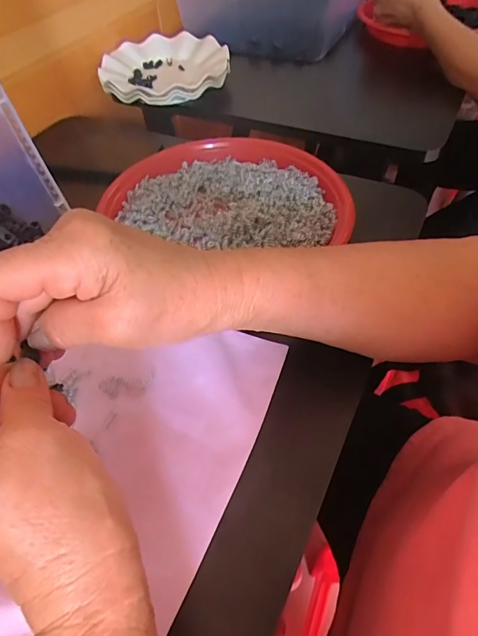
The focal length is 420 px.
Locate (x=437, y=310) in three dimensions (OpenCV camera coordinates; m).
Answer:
(0.128, -0.005, 0.268)

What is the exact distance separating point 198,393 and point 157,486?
6.7 centimetres

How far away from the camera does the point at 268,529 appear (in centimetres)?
34.9

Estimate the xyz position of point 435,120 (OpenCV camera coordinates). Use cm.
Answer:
(31.4, -31.6, 66.6)

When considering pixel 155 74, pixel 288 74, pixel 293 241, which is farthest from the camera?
pixel 288 74

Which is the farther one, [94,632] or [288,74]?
[288,74]

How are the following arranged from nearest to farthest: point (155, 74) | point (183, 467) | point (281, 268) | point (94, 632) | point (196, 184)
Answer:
point (94, 632) → point (281, 268) → point (183, 467) → point (196, 184) → point (155, 74)

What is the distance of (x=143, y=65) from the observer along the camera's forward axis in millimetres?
617

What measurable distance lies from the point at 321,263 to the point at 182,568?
19.4 cm

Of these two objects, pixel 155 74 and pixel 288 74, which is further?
pixel 288 74

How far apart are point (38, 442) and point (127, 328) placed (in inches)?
2.34

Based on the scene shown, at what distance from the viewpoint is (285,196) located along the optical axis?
0.41 m

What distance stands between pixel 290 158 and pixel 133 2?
17.24 inches

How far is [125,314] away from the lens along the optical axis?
0.19m

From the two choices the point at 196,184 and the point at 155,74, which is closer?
the point at 196,184

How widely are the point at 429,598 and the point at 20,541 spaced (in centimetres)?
20.1

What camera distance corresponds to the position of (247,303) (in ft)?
0.75

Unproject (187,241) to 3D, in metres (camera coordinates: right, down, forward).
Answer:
(-0.050, -0.074, 0.397)

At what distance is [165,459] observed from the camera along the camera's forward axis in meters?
0.27

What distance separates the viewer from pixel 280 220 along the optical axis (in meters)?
0.39

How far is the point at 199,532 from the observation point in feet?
0.79

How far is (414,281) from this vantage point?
0.27 meters

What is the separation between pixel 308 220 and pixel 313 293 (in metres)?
0.17
